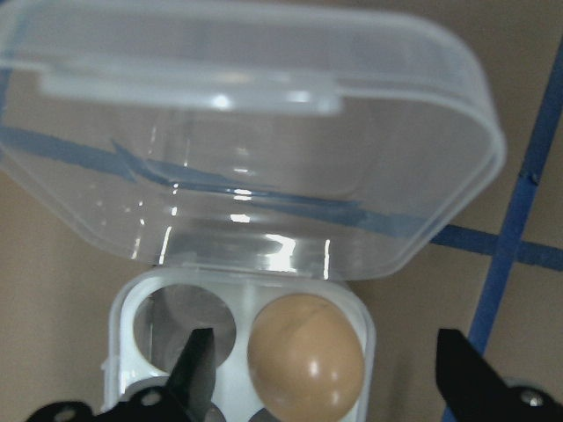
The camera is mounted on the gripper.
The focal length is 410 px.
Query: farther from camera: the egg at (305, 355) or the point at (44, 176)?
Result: point at (44, 176)
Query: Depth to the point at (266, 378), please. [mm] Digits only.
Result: 135
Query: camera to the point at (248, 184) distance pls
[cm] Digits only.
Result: 17.8
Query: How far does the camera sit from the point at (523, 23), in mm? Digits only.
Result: 169
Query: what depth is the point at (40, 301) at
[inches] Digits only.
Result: 7.5
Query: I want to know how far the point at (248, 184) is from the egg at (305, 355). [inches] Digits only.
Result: 3.1
